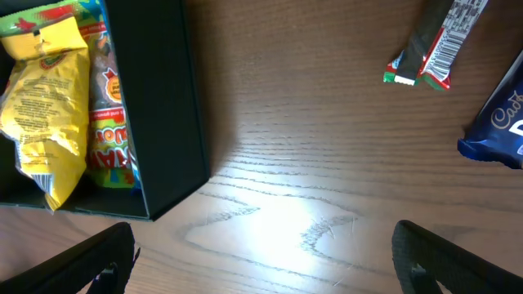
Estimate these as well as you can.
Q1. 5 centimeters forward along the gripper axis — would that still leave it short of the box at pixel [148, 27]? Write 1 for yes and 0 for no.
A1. 1

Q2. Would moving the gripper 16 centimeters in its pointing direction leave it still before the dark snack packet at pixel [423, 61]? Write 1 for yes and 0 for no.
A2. 0

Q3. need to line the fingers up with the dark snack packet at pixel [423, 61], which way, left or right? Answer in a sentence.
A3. From the hand's current position, the dark snack packet at pixel [423, 61] is to the right.

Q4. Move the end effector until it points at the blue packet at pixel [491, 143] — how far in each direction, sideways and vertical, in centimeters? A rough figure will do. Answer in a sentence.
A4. Lining up the fingers on the blue packet at pixel [491, 143] means moving them 14 centimeters to the right and 1 centimeter up.

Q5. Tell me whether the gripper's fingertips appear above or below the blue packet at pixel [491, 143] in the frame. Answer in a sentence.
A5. In the frame, the gripper's fingertips are below the blue packet at pixel [491, 143].

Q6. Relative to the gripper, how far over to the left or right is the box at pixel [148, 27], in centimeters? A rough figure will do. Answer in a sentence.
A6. The off-center distance of the box at pixel [148, 27] from the gripper centerline is 8 centimeters to the left.

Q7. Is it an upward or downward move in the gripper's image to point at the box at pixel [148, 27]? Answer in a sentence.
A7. Per the wrist feed, pointing the jaws at the box at pixel [148, 27] needs a move up.

